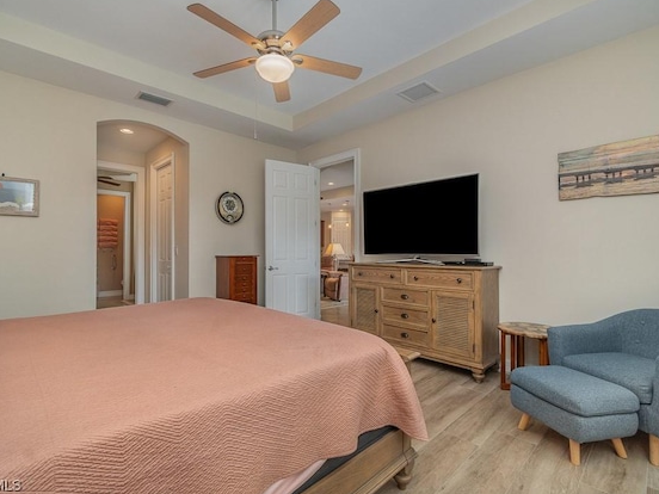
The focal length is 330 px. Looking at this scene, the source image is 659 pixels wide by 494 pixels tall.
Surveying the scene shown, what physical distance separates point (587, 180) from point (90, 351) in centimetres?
337

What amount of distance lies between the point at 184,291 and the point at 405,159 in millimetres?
3157

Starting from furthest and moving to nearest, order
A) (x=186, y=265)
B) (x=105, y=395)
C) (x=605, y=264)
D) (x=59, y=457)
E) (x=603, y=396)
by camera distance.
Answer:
1. (x=186, y=265)
2. (x=605, y=264)
3. (x=603, y=396)
4. (x=105, y=395)
5. (x=59, y=457)

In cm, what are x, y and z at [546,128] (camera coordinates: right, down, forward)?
(183, -101, 287)

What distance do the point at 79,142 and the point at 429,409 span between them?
13.0 ft

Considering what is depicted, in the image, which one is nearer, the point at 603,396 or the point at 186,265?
the point at 603,396

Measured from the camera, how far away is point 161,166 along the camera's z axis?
4.95 metres

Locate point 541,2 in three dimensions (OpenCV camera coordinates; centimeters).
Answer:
(147, -170, 235)

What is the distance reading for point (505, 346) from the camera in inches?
107

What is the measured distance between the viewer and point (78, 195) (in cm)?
323

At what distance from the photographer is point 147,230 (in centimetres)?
547

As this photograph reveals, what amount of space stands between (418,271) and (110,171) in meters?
5.40

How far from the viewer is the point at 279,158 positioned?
5.03 m

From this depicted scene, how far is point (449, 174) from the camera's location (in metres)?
3.48

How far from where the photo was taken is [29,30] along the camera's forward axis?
249 cm

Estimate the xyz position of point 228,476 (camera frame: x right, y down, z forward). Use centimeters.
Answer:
(-27, 60, 87)

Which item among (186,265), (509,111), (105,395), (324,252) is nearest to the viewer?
(105,395)

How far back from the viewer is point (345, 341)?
1.44 m

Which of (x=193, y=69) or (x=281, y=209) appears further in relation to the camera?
(x=281, y=209)

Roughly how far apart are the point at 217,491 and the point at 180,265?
382 centimetres

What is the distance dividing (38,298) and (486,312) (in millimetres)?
4037

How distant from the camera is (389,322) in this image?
11.2ft
